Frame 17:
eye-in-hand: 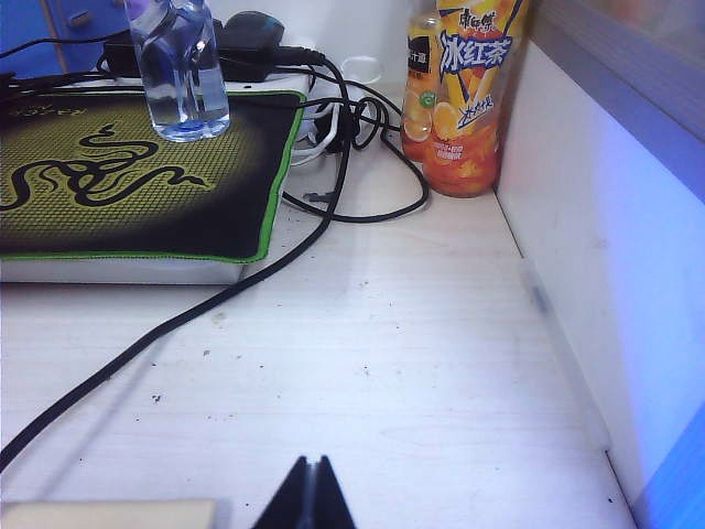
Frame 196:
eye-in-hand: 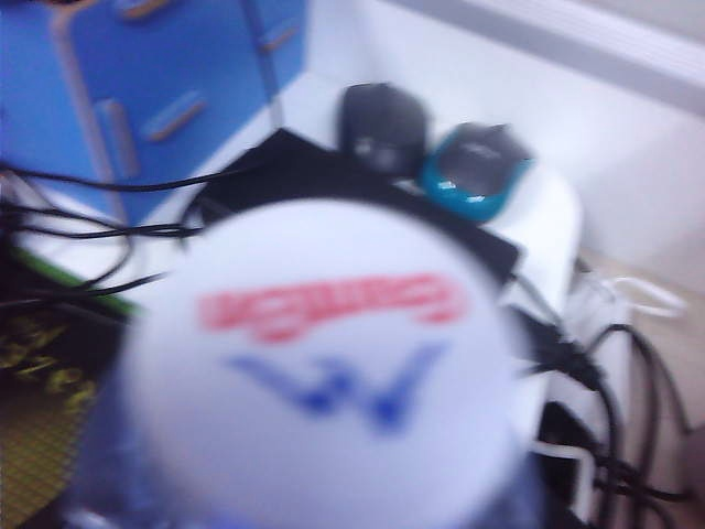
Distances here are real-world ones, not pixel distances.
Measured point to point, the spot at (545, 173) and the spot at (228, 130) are 0.22 m apart.
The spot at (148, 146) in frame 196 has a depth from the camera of 0.25 m.
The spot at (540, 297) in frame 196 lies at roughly 0.28 m from the camera.
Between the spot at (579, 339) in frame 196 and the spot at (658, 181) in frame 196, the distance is 0.12 m.
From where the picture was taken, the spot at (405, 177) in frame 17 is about 0.47 m away.
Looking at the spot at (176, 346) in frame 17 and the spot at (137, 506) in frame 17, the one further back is the spot at (176, 346) in frame 17.
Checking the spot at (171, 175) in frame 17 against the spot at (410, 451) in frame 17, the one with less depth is the spot at (410, 451) in frame 17.
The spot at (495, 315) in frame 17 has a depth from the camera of 0.32 m.
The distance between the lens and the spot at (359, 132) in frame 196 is 0.31 m.
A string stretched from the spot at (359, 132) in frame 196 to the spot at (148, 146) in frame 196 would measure 0.12 m.
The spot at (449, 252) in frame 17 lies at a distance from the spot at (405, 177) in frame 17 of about 0.12 m.
